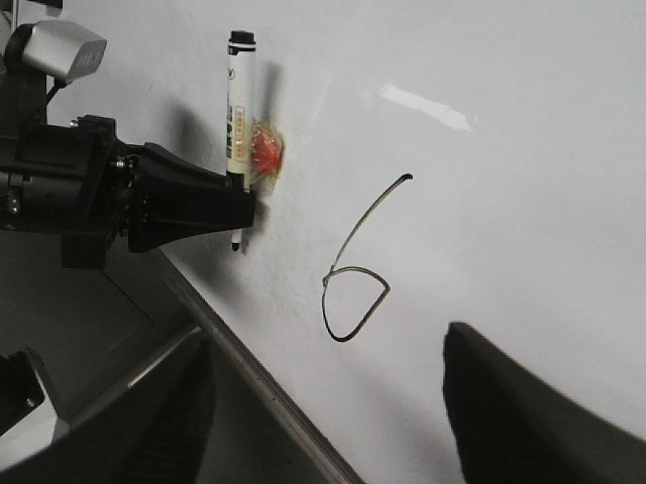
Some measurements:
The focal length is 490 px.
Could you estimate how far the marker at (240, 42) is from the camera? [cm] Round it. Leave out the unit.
27
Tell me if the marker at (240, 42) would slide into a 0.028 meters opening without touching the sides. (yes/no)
Yes
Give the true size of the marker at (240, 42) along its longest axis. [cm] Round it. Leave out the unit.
9
